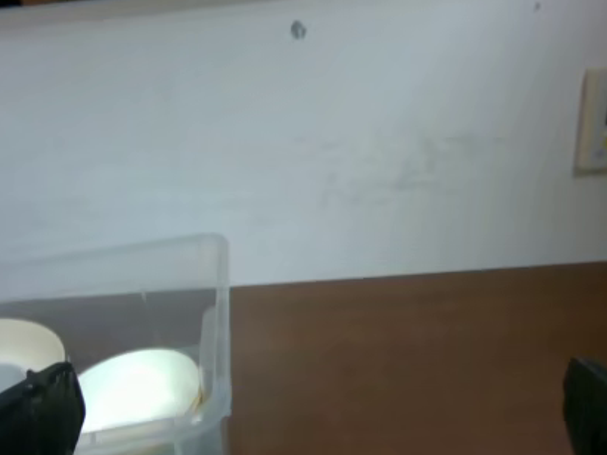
Depth-wise, pixel x=591, y=59 exceeds pixel x=356, y=424 by 126 mm.
The camera sees pixel x=352, y=76 at a depth of 575 mm.
As the crow flies, pixel x=138, y=238 to pixel x=356, y=424 is 398 mm.
In camera coordinates, pixel x=575, y=180 has a depth of 610 mm.
